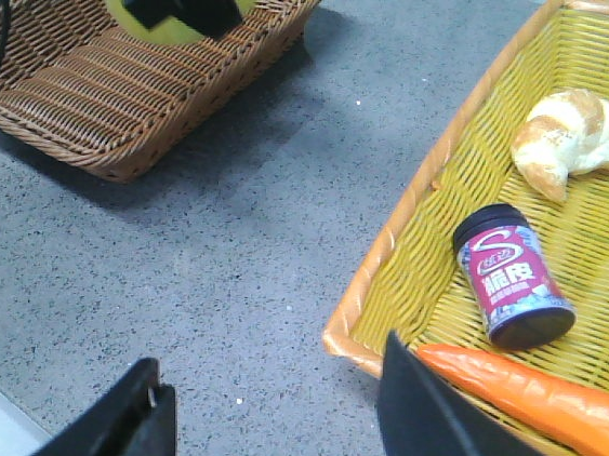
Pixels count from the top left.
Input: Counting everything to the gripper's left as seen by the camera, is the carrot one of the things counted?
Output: no
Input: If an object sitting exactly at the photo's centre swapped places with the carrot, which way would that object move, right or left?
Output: right
